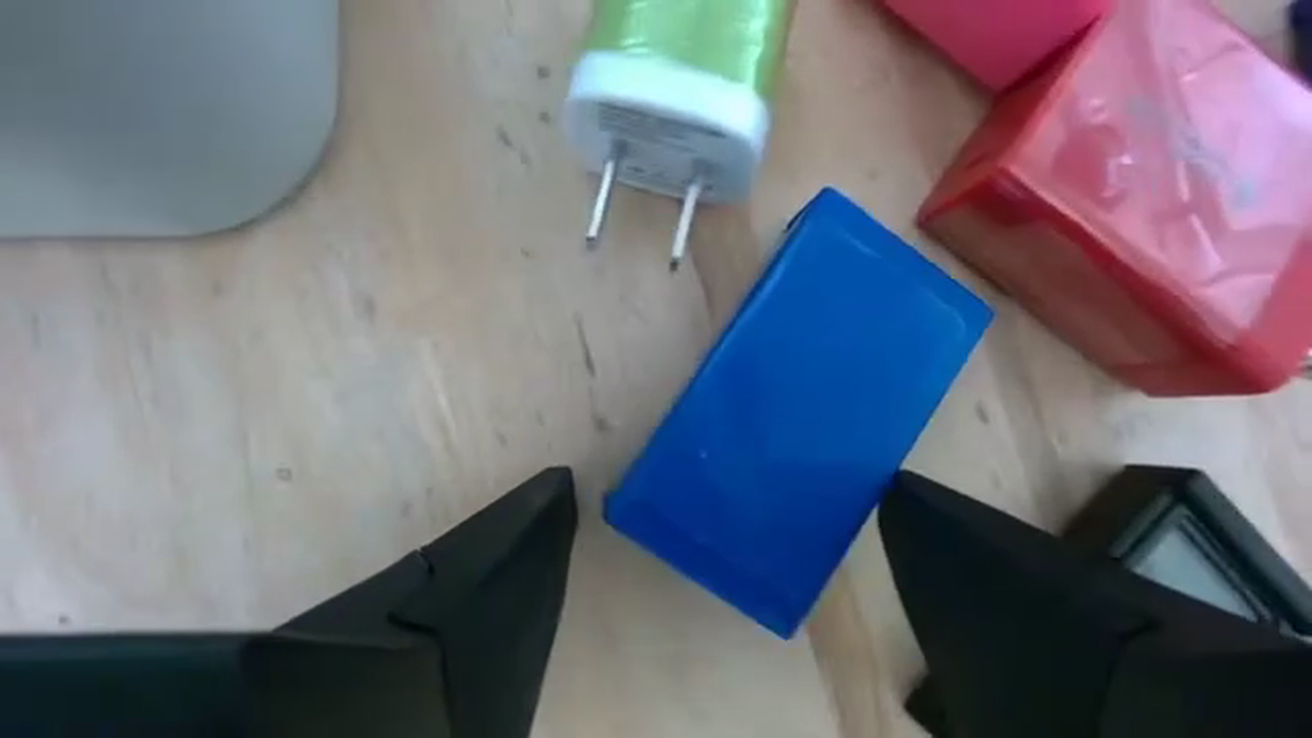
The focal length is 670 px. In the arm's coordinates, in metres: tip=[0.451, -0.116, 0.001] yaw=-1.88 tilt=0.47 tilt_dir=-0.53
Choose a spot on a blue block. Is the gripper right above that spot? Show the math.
Blue block: pixel (790, 439)
Spot straight below the gripper: (722, 491)
Error right in the image ≈ 0.006 m
Error up in the image ≈ 0.008 m
Image right, in the arm's axes = (cos(yaw), sin(yaw)) = (cos(-1.88), sin(-1.88)) = (-0.304, -0.953)
Image up, in the arm's axes = (-sin(yaw), cos(yaw)) = (0.953, -0.304)
Move = error right × image right + error up × image up = 0.006 × (-0.304, -0.953) + 0.008 × (0.953, -0.304) = (0.006, -0.008) m
Goal = tip + move = (0.451, -0.116) + (0.006, -0.008) = (0.457, -0.124) m
Length of the move = √(0.006² + (-0.008)²) = 0.010 m
Lined up (within 0.02 m)? 0.010 < 0.02, so yes
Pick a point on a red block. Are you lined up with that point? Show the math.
Red block: pixel (1149, 206)
Spot straight below the gripper: (722, 491)
Error right in the image ≈ 0.056 m
Error up in the image ≈ 0.041 m
Image right, in the arm's axes = (cos(yaw), sin(yaw)) = (cos(-1.88), sin(-1.88)) = (-0.304, -0.953)
Image up, in the arm's axes = (-sin(yaw), cos(yaw)) = (0.953, -0.304)
Move = error right × image right + error up × image up = 0.056 × (-0.304, -0.953) + 0.041 × (0.953, -0.304) = (0.022, -0.066) m
Goal = tip + move = (0.451, -0.116) + (0.022, -0.066) = (0.473, -0.182) m
Length of the move = √(0.022² + (-0.066)²) = 0.070 m
Lined up (within 0.02 m)? 0.070 ≥ 0.02, so no
